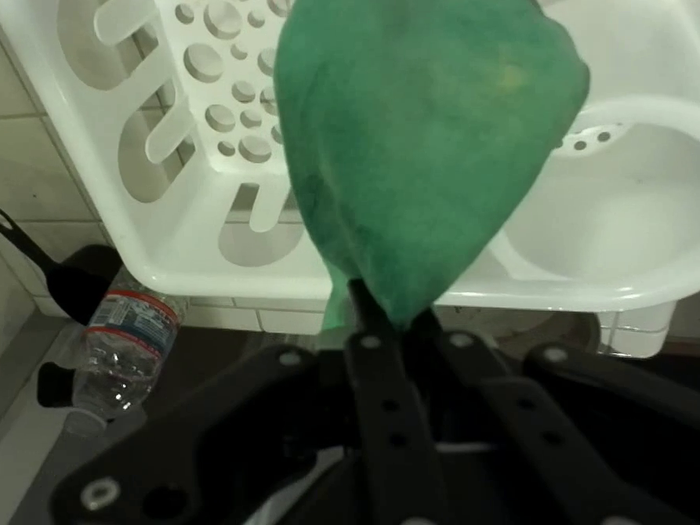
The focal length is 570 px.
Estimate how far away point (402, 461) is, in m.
0.083
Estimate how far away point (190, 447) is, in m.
0.093
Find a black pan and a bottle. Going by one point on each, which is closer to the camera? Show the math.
Black pan: pixel (79, 276), depth ≈ 51.9 cm
Bottle: pixel (132, 330), depth ≈ 40.5 cm
Comparison: 40.5 < 51.9
Answer: bottle
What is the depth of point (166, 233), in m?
0.385
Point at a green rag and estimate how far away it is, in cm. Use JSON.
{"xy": [431, 73], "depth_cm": 13.7}
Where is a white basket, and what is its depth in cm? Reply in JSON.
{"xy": [647, 212], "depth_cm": 30.8}
